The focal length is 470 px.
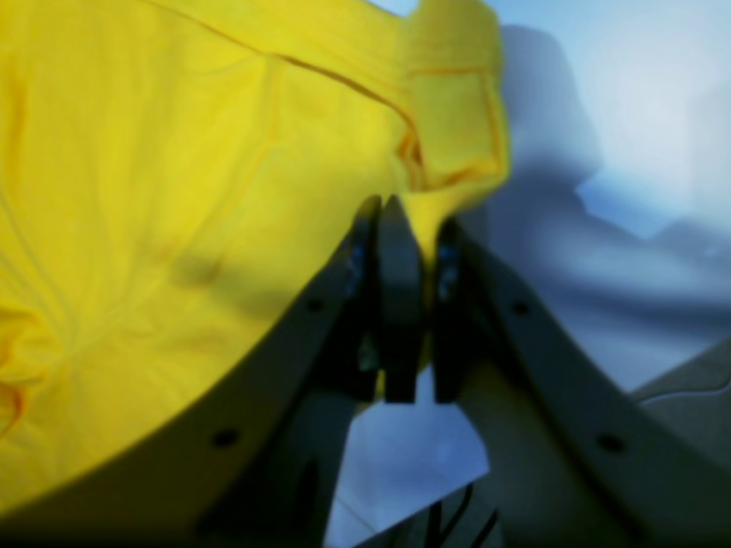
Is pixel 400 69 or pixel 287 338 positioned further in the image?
pixel 400 69

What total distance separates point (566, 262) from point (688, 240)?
0.033 metres

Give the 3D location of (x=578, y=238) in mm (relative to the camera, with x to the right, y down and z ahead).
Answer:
(62, -10, 132)

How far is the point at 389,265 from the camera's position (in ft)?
0.302

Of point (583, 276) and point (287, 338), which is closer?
point (287, 338)

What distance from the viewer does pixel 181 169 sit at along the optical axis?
15.9 cm

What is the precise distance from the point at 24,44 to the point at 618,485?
20.6 cm

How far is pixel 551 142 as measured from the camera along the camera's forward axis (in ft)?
0.407

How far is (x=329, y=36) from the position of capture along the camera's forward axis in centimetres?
12.6

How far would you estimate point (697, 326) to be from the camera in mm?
129

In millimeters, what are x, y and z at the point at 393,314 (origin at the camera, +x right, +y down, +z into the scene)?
(6, 8, 91)

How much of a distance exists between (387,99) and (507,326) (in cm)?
7.6

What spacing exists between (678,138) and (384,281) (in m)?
0.086

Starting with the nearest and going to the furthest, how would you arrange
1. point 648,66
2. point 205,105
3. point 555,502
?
point 555,502
point 648,66
point 205,105

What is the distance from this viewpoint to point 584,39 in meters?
0.111

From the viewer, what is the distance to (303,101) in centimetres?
13.5

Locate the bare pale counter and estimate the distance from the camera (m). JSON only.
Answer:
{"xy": [722, 135], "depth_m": 0.108}

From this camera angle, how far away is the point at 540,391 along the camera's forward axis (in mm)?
62
